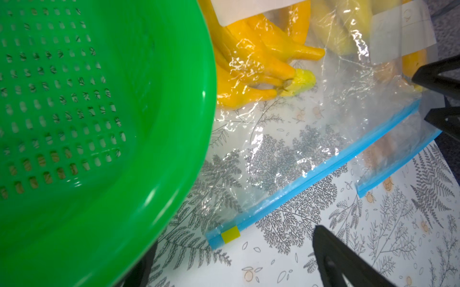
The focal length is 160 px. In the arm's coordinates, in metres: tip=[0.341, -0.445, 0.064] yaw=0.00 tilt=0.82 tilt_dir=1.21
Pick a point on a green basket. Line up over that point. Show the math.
Green basket: at (107, 69)
Going straight down, the gripper lands at: (214, 222)
Gap right in the picture ~ -0.092 m
Gap up in the picture ~ 0.111 m
Picture right, in the arm's axes = (cos(yaw), sin(yaw)) = (cos(0.00), sin(0.00)) = (1.000, 0.000)
Picture up, in the arm's axes = (-sin(yaw), cos(yaw)) = (0.000, 1.000)
Move = gap right * picture right + gap up * picture up = -0.092 * (1.000, 0.000) + 0.111 * (0.000, 1.000) = (-0.092, 0.111) m
Target = tip + move = (0.341, -0.445) + (-0.092, 0.111) = (0.249, -0.334) m
Distance to move = sqrt((-0.092)**2 + 0.111**2) = 0.144 m
Lined up already (within 0.02 m)? 0.144 >= 0.02, so no
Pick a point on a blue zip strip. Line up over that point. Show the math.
Blue zip strip: at (246, 218)
Going straight down, the gripper lands at: (214, 222)
Gap right in the picture ~ 0.029 m
Gap up in the picture ~ 0.001 m
Picture right, in the arm's axes = (cos(yaw), sin(yaw)) = (cos(0.00), sin(0.00)) = (1.000, 0.000)
Picture up, in the arm's axes = (-sin(yaw), cos(yaw)) = (0.000, 1.000)
Move = gap right * picture right + gap up * picture up = 0.029 * (1.000, 0.000) + 0.001 * (0.000, 1.000) = (0.029, 0.001) m
Target = tip + move = (0.341, -0.445) + (0.029, 0.001) = (0.370, -0.444) m
Distance to move = sqrt(0.029**2 + 0.001**2) = 0.029 m
Lined up already (within 0.02 m)? 0.029 >= 0.02, so no
